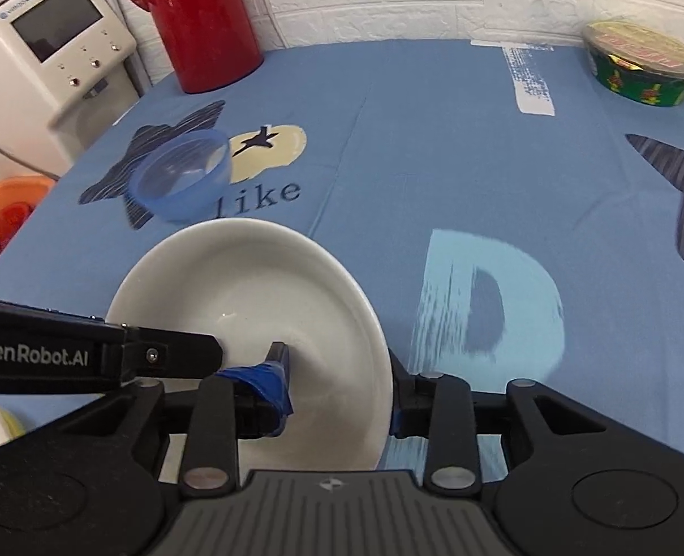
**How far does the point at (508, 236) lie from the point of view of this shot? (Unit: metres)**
About 0.281 metres from the camera.

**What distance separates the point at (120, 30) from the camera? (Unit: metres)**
Estimated at 0.578 metres.

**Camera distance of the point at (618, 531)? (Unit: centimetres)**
It's roughly 4.0 centimetres from the lens.

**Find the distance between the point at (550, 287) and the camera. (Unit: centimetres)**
The depth is 25.0 centimetres.

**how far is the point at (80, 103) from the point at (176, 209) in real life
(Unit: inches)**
About 18.5 inches, straight-line.

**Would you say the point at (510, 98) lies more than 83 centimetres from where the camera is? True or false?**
false

